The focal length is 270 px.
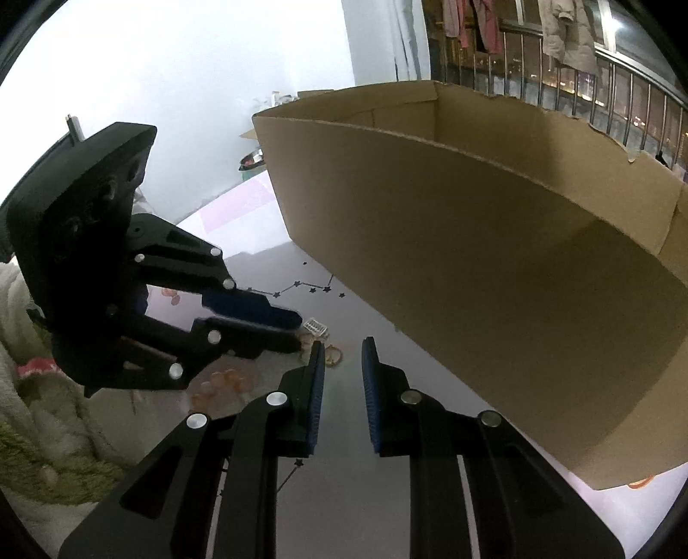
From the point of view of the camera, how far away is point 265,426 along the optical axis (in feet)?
0.213

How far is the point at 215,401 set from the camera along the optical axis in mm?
135

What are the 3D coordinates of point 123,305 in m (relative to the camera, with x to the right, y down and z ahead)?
(-0.117, 0.011, 0.106)

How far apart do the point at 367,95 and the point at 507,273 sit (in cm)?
20.7

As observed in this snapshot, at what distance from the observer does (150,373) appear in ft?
0.315

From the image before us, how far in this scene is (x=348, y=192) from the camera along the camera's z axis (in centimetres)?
10.9

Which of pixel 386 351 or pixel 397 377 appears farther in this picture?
pixel 386 351

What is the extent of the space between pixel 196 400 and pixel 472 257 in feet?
0.525

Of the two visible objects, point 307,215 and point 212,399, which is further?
point 307,215

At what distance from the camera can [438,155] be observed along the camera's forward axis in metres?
0.060

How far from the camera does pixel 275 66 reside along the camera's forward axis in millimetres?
1125

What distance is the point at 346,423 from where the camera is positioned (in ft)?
0.397

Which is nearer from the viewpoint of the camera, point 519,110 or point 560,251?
point 560,251

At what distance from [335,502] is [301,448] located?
2.38 inches

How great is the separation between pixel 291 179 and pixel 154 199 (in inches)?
61.92

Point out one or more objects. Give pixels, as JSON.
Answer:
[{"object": "jewelry", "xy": [329, 355]}]

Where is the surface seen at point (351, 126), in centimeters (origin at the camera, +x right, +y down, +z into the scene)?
(0.4, -5.4, 7.9)

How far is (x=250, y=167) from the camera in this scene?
1.098m
